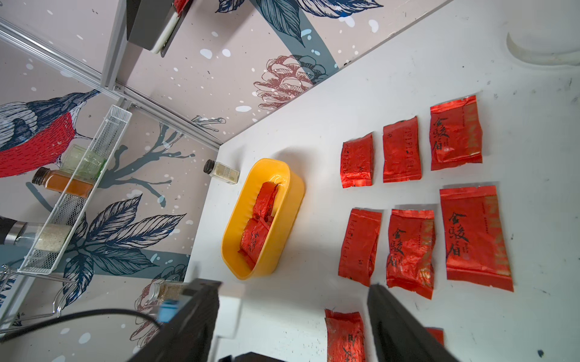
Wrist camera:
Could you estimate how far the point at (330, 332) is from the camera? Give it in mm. approx. 296 mm
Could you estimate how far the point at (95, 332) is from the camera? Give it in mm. approx. 585 mm
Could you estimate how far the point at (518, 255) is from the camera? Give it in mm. approx. 216 mm
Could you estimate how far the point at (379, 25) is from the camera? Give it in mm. approx. 468 mm
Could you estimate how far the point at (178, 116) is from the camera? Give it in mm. approx. 834 mm
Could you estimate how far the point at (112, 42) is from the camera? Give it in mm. approx. 526 mm
